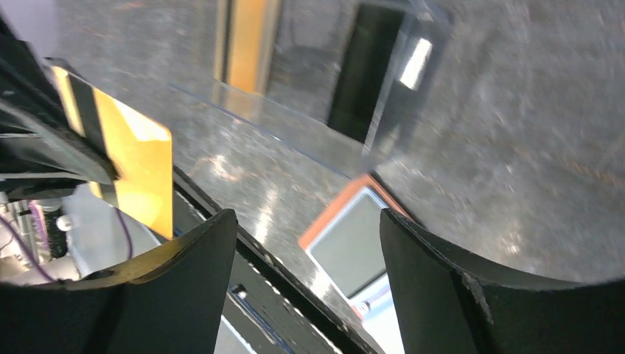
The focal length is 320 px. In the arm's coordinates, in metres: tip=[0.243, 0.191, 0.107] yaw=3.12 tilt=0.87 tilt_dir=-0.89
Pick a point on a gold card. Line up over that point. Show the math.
Gold card: pixel (247, 44)
Spot straight below the gripper: (394, 173)
Gap right in the image: about -0.129 m
Gap up in the image: about 0.094 m
Image right, in the arm's axes = (cos(yaw), sin(yaw)) = (cos(3.12), sin(3.12)) = (-1.000, 0.022)
Image up, in the arm's axes = (-sin(yaw), cos(yaw)) = (-0.022, -1.000)
Move = gap right * image right + gap up * image up = -0.129 * (-1.000, 0.022) + 0.094 * (-0.022, -1.000) = (0.127, -0.097) m
Target = tip + move = (0.243, 0.191) + (0.127, -0.097) = (0.370, 0.094) m
Length of the move = sqrt(0.127^2 + (-0.097)^2) = 0.160 m
Lined up already (within 0.02 m)? 0.160 >= 0.02, so no
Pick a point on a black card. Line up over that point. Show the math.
Black card: pixel (365, 70)
Spot straight below the gripper: (394, 173)
Gap right in the image: about -0.024 m
Gap up in the image: about 0.071 m
Image right, in the arm's axes = (cos(yaw), sin(yaw)) = (cos(3.12), sin(3.12)) = (-1.000, 0.022)
Image up, in the arm's axes = (-sin(yaw), cos(yaw)) = (-0.022, -1.000)
Move = gap right * image right + gap up * image up = -0.024 * (-1.000, 0.022) + 0.071 * (-0.022, -1.000) = (0.022, -0.072) m
Target = tip + move = (0.243, 0.191) + (0.022, -0.072) = (0.265, 0.119) m
Length of the move = sqrt(0.022^2 + (-0.072)^2) = 0.075 m
Lined up already (within 0.02 m)? 0.075 >= 0.02, so no
